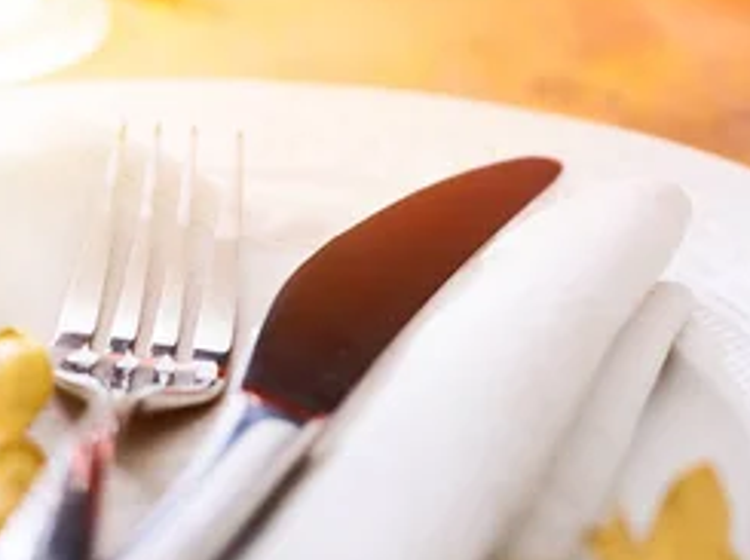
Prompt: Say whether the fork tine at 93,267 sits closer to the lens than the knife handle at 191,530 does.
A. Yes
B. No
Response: B

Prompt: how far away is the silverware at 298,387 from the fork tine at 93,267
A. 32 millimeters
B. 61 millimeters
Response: B

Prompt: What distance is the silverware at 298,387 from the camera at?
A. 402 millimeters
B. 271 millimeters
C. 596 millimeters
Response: A

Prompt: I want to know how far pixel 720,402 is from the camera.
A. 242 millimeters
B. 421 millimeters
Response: B

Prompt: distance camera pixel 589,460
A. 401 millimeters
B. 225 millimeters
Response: A

